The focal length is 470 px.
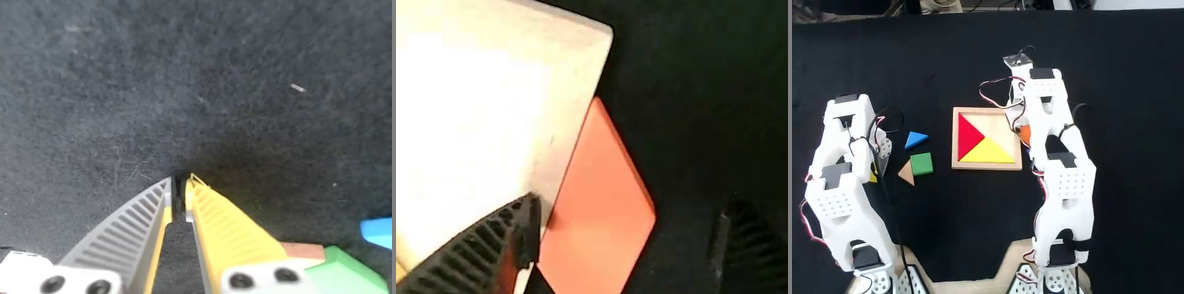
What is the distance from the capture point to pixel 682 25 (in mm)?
102

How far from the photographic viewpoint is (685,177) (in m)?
0.120

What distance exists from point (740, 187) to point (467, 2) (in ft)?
0.257

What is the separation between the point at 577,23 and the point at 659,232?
2.36 inches

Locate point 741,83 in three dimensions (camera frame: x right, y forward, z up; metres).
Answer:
(0.033, 0.108, 0.014)

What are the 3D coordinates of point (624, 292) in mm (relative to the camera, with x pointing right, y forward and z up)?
(9, 138, -42)

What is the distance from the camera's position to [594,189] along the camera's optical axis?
12.1 centimetres

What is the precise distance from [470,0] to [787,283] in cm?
8.5

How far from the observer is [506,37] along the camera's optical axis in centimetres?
10.3

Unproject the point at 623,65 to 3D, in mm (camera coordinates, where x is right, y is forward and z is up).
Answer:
(7, 106, 18)

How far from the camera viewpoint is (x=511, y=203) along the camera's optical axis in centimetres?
11.6

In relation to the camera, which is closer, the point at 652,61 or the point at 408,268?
the point at 652,61

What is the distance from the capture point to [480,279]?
95 mm

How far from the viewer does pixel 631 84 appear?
10.8cm

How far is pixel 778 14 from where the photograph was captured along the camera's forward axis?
0.331 feet

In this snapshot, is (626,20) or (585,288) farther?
(585,288)

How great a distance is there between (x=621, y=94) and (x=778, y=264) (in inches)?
1.90

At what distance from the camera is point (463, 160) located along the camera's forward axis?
119mm

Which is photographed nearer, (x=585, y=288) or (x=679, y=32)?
(x=679, y=32)

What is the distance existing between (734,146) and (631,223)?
1.27 inches

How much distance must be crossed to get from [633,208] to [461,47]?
5.8 centimetres
